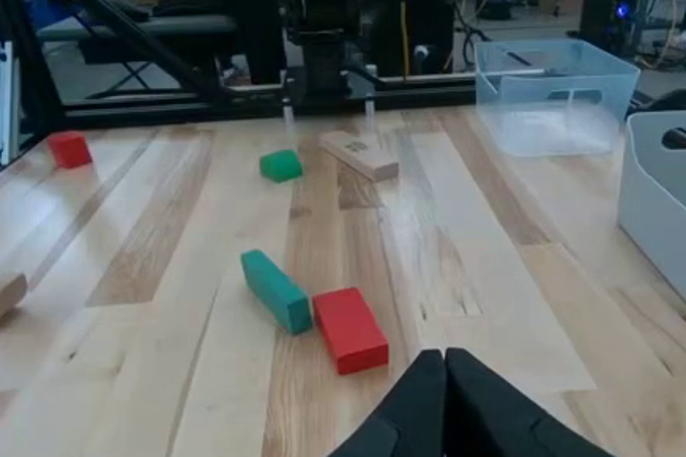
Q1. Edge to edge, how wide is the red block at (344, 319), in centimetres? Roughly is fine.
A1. Roughly 3cm

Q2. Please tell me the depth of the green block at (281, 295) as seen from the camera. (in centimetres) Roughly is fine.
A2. Roughly 31cm

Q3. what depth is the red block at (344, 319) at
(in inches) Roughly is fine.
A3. Roughly 12in

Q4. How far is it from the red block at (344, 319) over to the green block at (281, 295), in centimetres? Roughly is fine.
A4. Roughly 4cm

